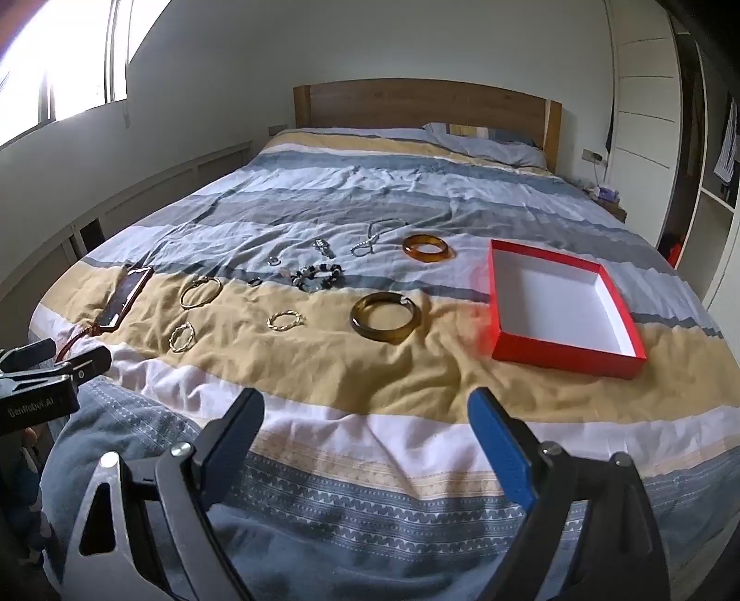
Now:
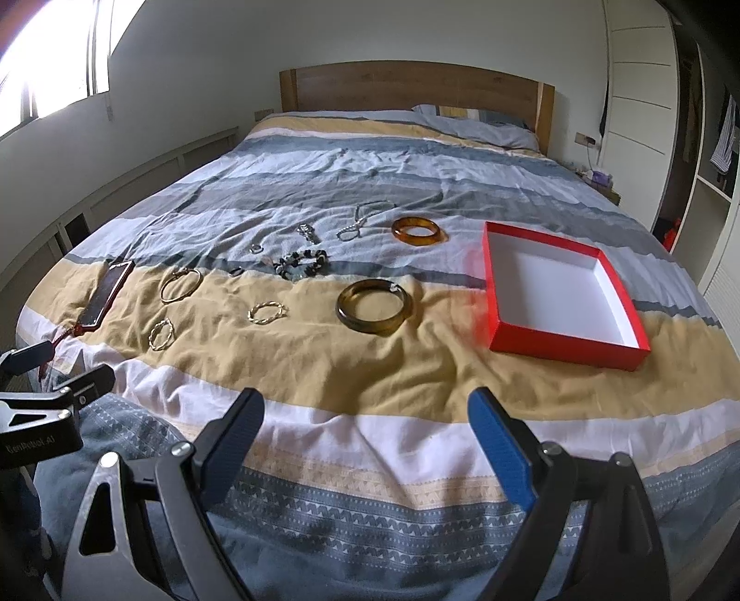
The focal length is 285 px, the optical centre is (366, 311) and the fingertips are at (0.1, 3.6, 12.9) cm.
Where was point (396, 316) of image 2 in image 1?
[406, 326]
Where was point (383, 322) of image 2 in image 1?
[393, 331]
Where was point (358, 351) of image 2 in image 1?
[370, 357]
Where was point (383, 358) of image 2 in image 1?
[392, 363]
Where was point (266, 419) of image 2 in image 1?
[280, 416]
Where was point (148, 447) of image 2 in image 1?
[166, 440]
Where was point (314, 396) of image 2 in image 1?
[329, 396]
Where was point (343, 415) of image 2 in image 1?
[355, 415]
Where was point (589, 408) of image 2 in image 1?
[586, 413]
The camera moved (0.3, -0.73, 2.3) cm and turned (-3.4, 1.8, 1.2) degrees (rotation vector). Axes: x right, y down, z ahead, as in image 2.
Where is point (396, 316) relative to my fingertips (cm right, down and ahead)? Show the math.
Match in image 1: (406, 326)
Lens distortion: small
With the camera's turn undone = (406, 326) rotated by (3.4, -1.8, -1.2) degrees = (397, 308)
Shift in y = 308 - 316 = -8 px, too small to triangulate
Depth: about 26.6 cm
Right of the camera = (x - centre x) * depth / focal length = (396 - 366) * 26.6 / 285 = 2.8 cm
Down from the camera = (y - centre y) * depth / focal length = (316 - 311) * 26.6 / 285 = 0.5 cm
From the fingertips = (right, down, depth) - fingertips = (2.8, 0.5, 26.6) - (0.1, 3.6, 12.9) = (2.7, -3.1, 13.7) cm
Would closing now pinch that exact spot? no
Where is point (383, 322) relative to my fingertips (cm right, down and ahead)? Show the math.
Match in image 1: (393, 331)
Lens distortion: small
With the camera's turn undone = (393, 331) rotated by (3.4, -1.8, -1.2) degrees = (384, 314)
Shift in y = 314 - 322 = -8 px, too small to triangulate
Depth: about 26.2 cm
Right of the camera = (x - centre x) * depth / focal length = (383 - 366) * 26.2 / 285 = 1.6 cm
Down from the camera = (y - centre y) * depth / focal length = (322 - 311) * 26.2 / 285 = 1.0 cm
From the fingertips = (right, down, depth) - fingertips = (1.6, 1.0, 26.2) - (0.1, 3.6, 12.9) = (1.5, -2.6, 13.3) cm
Would closing now pinch that exact spot? no
